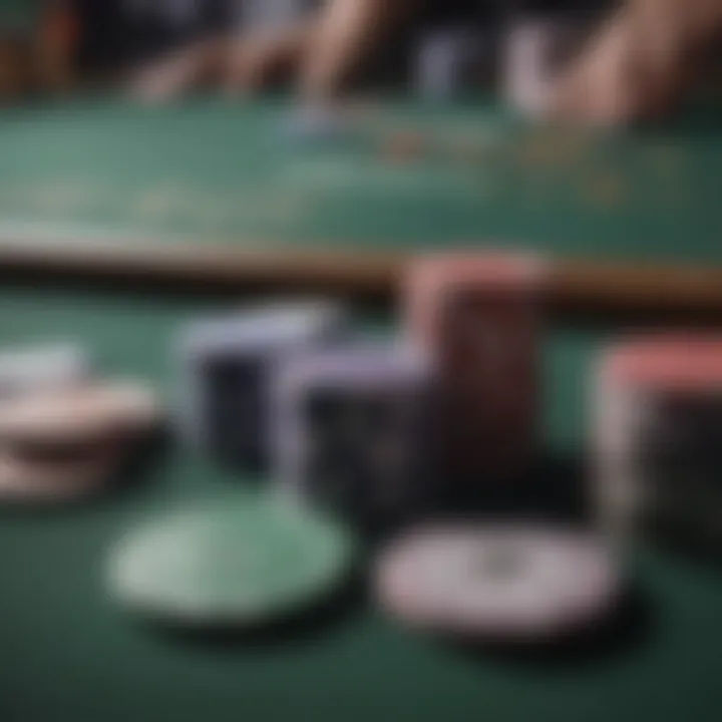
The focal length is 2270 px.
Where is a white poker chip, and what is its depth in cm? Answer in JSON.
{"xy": [498, 581], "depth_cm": 35.4}
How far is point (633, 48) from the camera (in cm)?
49.7
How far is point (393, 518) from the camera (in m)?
0.39
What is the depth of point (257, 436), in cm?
41.5
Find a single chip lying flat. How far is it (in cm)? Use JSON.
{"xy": [229, 563], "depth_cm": 36.5}
